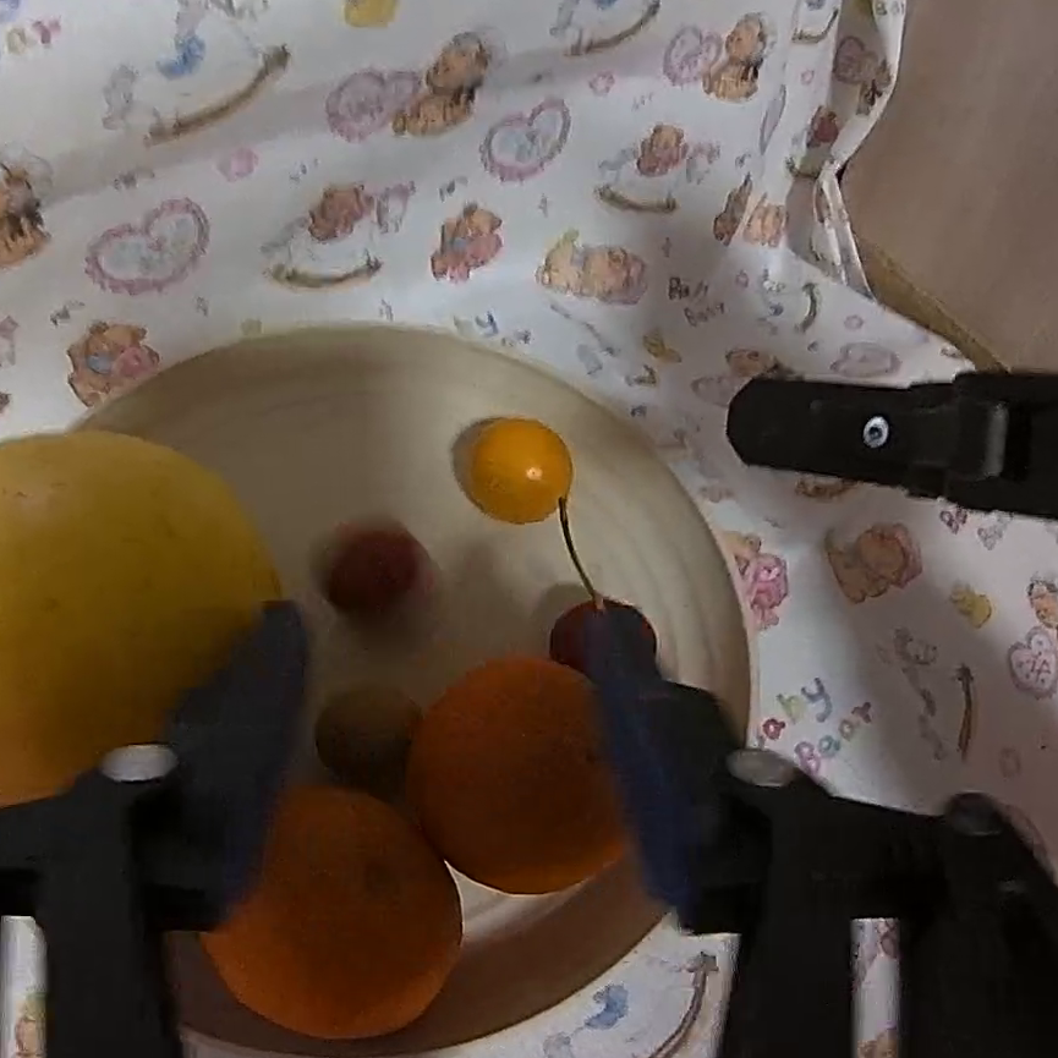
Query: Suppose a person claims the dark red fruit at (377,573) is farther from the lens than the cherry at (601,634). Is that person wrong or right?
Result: right
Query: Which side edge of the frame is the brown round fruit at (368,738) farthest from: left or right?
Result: right
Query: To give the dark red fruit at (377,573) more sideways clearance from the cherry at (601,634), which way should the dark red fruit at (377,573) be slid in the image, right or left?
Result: left
